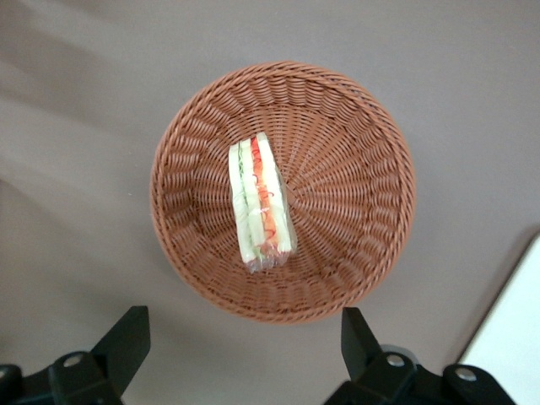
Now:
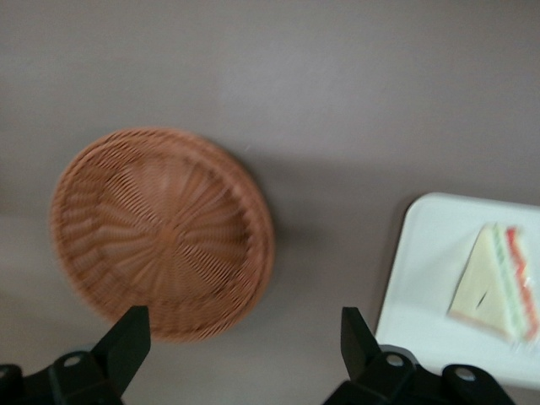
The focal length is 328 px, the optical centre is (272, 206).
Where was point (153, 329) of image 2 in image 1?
[230, 300]
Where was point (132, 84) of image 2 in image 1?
[293, 22]
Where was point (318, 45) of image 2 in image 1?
[504, 41]
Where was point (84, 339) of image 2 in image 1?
[126, 295]
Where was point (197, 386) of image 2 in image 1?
[239, 380]
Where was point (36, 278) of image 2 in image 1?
[96, 209]
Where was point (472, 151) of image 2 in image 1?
out of view
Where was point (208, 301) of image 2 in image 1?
[298, 284]
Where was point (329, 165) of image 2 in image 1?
[471, 170]
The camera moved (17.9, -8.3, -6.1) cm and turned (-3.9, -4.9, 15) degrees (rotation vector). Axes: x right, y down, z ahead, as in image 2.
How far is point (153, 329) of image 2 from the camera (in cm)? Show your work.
In image 1: (230, 300)
Lens distortion: small
Corrected for the turn = (230, 300) rotated by (3.9, 4.9, -15) degrees = (281, 280)
Disparity in x = 281 − 153 = 128 px
Pixels from centre = 281 − 272 = 9 px
Depth = (focal length × move right − pixels from centre × move ahead) ÷ disparity = (328 × 17.9 − 9 × (-6.1)) ÷ 128 = (5871.2 − (-54.9)) ÷ 128 = 5926.1 ÷ 128 = 46.3 cm
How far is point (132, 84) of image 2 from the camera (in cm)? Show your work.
In image 1: (293, 22)
Lens distortion: small
Corrected for the turn = (293, 22) rotated by (3.9, 4.9, -15) degrees = (269, -12)
Disparity in x = 269 − 132 = 137 px
Pixels from centre = 269 − 272 = -3 px
Depth = (focal length × move right − pixels from centre × move ahead) ÷ disparity = (328 × 17.9 − (-3) × (-6.1)) ÷ 137 = (5871.2 − 18.3) ÷ 137 = 5852.9 ÷ 137 = 42.7 cm
